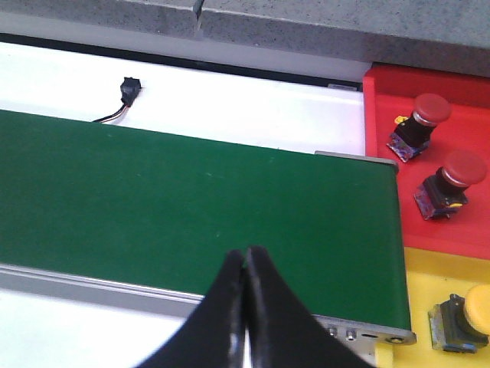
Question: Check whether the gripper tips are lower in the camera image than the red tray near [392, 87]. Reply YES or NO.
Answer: YES

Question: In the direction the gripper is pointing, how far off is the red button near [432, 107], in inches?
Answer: ~11.4 in

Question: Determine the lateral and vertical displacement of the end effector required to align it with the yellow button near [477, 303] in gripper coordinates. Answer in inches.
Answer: right 6.6 in, down 4.5 in

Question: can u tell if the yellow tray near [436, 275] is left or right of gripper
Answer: right

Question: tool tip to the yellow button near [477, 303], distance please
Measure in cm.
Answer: ~24.2 cm

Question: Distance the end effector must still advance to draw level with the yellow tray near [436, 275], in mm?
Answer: ~209 mm

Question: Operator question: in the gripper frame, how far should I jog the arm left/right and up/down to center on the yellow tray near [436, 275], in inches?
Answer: right 7.1 in, down 5.7 in

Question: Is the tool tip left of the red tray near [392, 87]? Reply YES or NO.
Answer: YES

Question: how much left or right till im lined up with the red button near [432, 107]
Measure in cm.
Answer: right 18.9 cm

